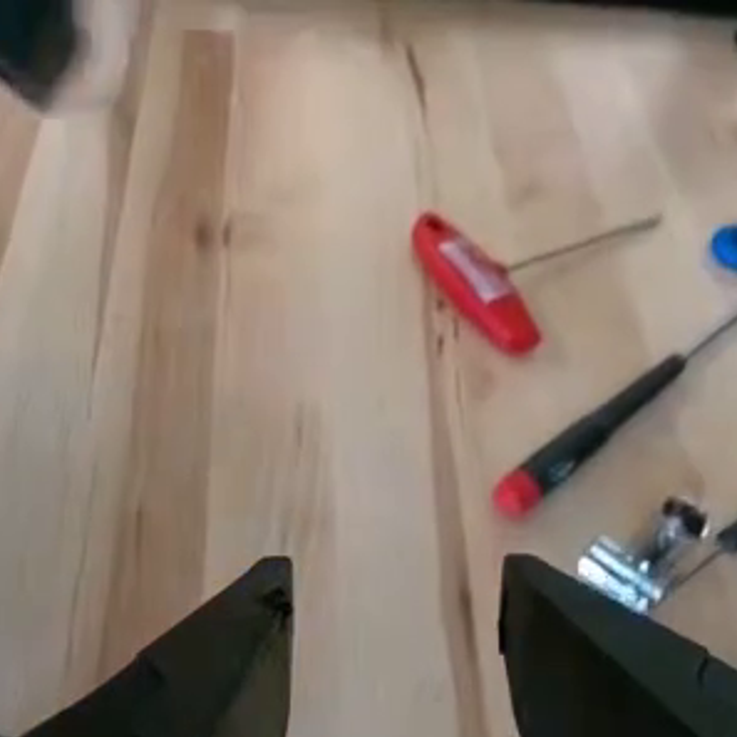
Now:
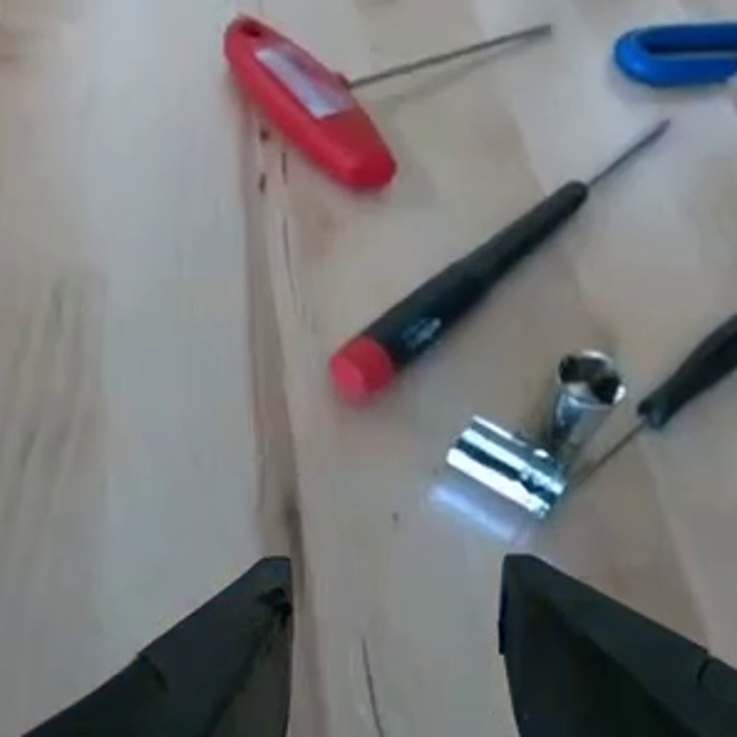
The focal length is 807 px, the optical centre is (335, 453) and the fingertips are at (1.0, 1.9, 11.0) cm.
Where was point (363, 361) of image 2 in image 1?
[518, 487]
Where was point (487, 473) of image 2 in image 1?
[606, 580]
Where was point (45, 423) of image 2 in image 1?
[295, 519]
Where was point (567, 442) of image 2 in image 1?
[664, 561]
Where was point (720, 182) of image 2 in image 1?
out of view
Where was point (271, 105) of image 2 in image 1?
[449, 286]
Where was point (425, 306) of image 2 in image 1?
[564, 448]
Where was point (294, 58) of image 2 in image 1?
[467, 250]
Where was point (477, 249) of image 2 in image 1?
[602, 405]
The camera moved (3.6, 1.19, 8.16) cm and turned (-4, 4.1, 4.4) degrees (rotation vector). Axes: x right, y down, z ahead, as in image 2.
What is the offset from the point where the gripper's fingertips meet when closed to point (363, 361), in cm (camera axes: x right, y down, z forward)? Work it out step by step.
Match in image 1: (518, 487)
Lens distortion: small
Corrected for the turn = (518, 487) rotated by (4, -4.1, -4.4) degrees = (458, 419)
Disparity in x = 458 - 363 = 95 px
Pixels from centre = 458 - 335 = 123 px
Depth = (focal length * move right - pixels from centre * move ahead) / disparity = (807 * 3.6 - 123 * 8.16) / 95 = (2905.2 - 1003.68) / 95 = 1901.52 / 95 = 20.0 cm
Right of the camera = (x - centre x) * depth / focal length = (363 - 335) * 20.0 / 807 = 0.7 cm
Down from the camera = (y - centre y) * depth / focal length = (361 - 453) * 20.0 / 807 = -2.3 cm
From the fingertips = (right, down, depth) - fingertips = (0.7, -2.3, 20.0) - (1.0, 1.9, 11.0) = (-0.3, -4.2, 9.0) cm
Between the fingers? no
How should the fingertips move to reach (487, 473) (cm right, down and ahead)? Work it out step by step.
Match in image 1: (606, 580)
Lens distortion: small
Corrected for the turn = (606, 580) rotated by (4, -4.1, -4.4) degrees = (548, 502)
Disparity in x = 548 - 487 = 61 px
Pixels from centre = 548 - 335 = 213 px
Depth = (focal length * move right - pixels from centre * move ahead) / disparity = (807 * 3.6 - 213 * 8.16) / 61 = (2905.2 - 1738.08) / 61 = 1167.12 / 61 = 19.1 cm
Right of the camera = (x - centre x) * depth / focal length = (487 - 335) * 19.1 / 807 = 3.6 cm
Down from the camera = (y - centre y) * depth / focal length = (473 - 453) * 19.1 / 807 = 0.5 cm
From the fingertips = (right, down, depth) - fingertips = (3.6, 0.5, 19.1) - (1.0, 1.9, 11.0) = (2.6, -1.4, 8.1) cm
Between the fingers? no
